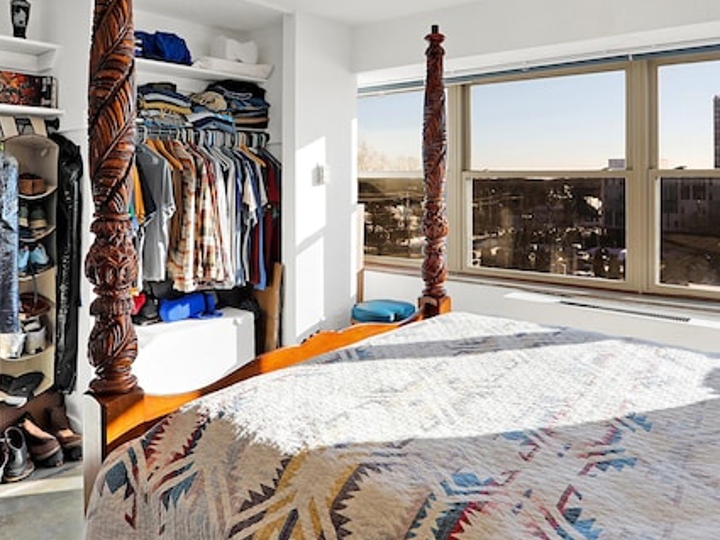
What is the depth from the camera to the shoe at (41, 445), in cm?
275.2
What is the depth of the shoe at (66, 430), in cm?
290.8
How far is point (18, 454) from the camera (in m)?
2.635
